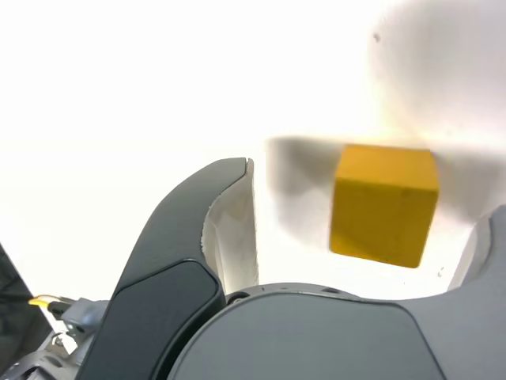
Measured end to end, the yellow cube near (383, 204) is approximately 5.2 centimetres.
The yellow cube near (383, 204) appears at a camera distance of 12.1 centimetres.
